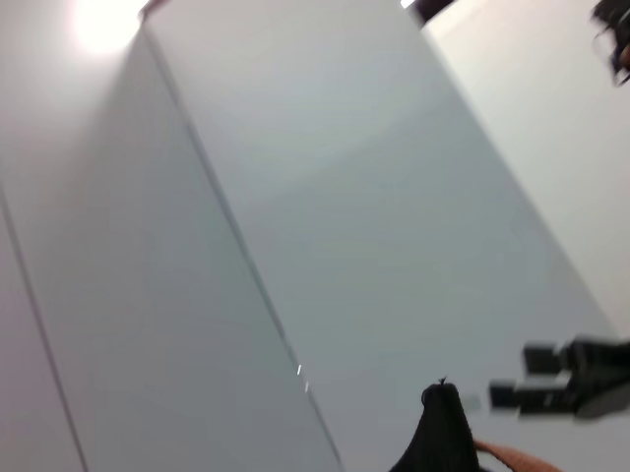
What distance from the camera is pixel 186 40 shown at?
101.9cm

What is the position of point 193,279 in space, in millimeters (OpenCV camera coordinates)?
(-149, 53, 779)

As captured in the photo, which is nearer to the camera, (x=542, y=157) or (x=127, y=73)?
(x=127, y=73)

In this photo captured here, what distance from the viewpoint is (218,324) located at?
772 millimetres

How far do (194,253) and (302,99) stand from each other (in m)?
0.295

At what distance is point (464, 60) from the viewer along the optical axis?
9.697 ft

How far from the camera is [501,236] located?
78.1cm

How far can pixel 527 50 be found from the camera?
9.119ft

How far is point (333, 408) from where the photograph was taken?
83.8 cm

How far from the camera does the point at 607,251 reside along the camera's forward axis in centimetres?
237.7

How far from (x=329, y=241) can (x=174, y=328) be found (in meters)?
0.272

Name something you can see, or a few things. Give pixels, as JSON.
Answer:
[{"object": "bag", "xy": [439, 437]}]

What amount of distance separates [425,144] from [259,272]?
309 millimetres

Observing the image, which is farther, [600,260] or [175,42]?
[600,260]

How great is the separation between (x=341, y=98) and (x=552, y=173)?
6.379 ft

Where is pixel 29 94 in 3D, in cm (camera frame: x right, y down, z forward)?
(-33.0, -17.1, 71.6)

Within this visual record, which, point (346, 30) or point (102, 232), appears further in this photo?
point (346, 30)

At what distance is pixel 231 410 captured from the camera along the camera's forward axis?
0.708 m
